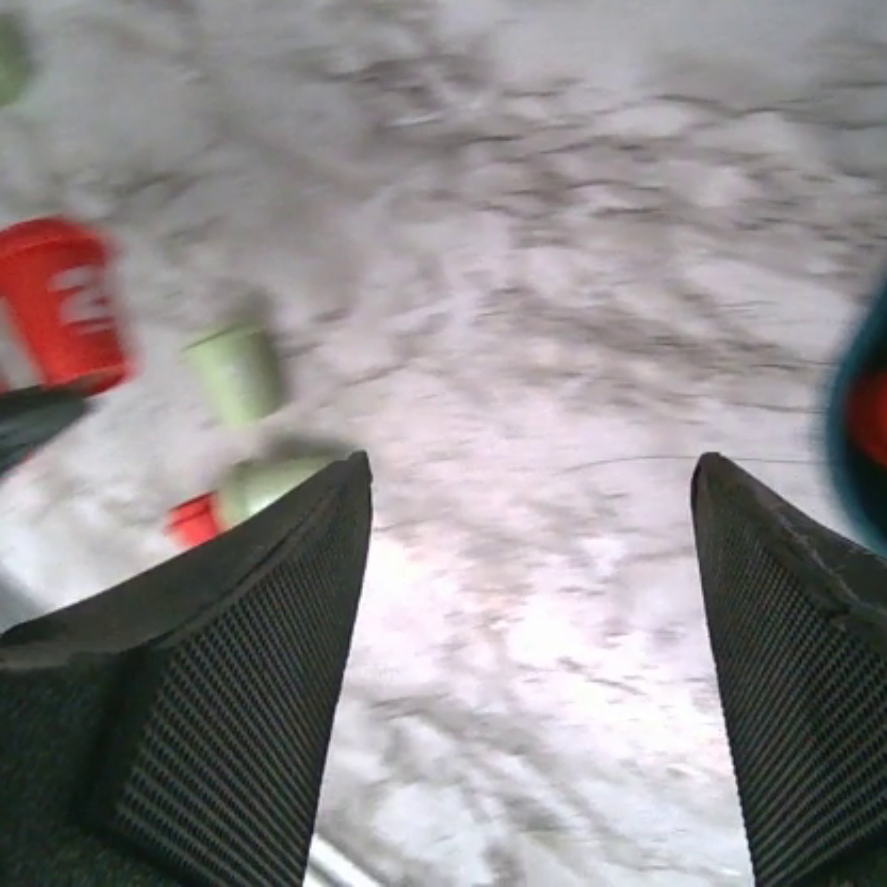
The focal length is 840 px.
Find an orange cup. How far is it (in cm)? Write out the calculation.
Pixel: (43, 267)
Endpoints: (28, 223), (58, 384)
Apparent span = √((58 - 28)² + (384 - 223)²) = 164 px
Actual span ≈ 4.3 cm
Distance from the camera = focal length × actual span / apparent span = 840 × 4.3 / 164 = 22.0 cm
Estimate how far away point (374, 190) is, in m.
0.35
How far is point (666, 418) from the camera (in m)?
0.32
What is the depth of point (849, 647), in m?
0.08
